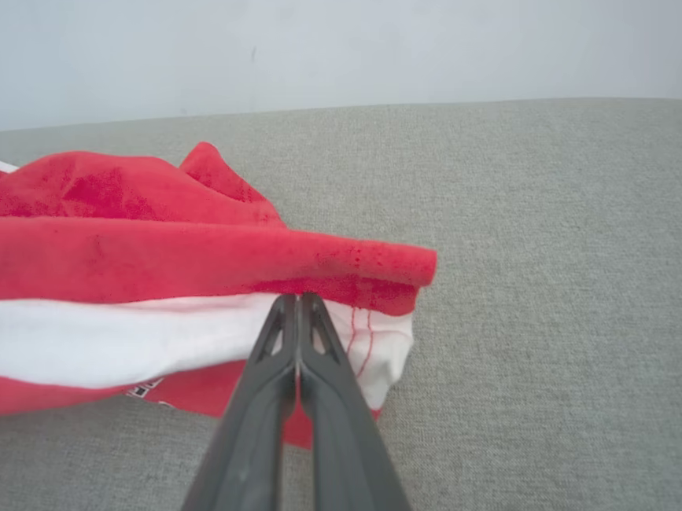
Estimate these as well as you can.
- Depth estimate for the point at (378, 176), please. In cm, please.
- Roughly 27.9 cm.
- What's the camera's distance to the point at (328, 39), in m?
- Roughly 0.514 m.
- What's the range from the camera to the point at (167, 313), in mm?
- Roughly 134 mm.
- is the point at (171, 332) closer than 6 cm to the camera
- No.
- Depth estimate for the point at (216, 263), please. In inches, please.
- Roughly 5.2 in.
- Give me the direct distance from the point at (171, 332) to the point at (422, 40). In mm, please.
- Roughly 508 mm.
